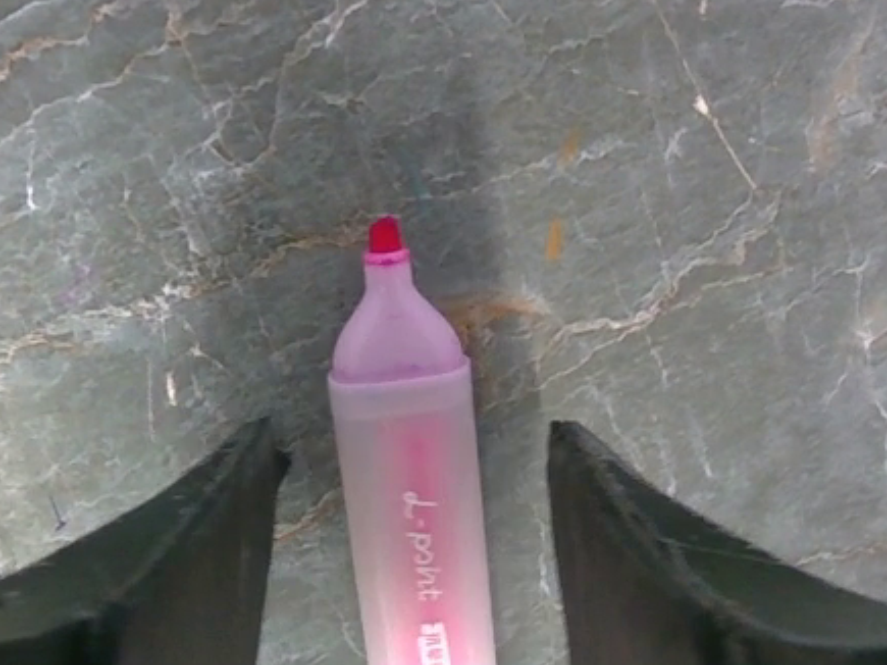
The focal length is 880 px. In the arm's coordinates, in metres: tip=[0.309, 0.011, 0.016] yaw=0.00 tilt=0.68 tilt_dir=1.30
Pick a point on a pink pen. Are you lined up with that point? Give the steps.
Pink pen: pixel (398, 366)
Spot straight below the gripper: (412, 438)
Error right in the image ≈ -0.004 m
Error up in the image ≈ 0.014 m
Image right, in the arm's axes = (cos(yaw), sin(yaw)) = (cos(0.00), sin(0.00)) = (1.000, 0.000)
Image up, in the arm's axes = (-sin(yaw), cos(yaw)) = (0.000, 1.000)
Move = error right × image right + error up × image up = -0.004 × (1.000, 0.000) + 0.014 × (0.000, 1.000) = (-0.004, 0.014) m
Goal = tip + move = (0.309, 0.011) + (-0.004, 0.014) = (0.305, 0.025) m
Length of the move = √((-0.004)² + 0.014²) = 0.015 m
Lined up (within 0.02 m)? 0.015 < 0.02, so yes
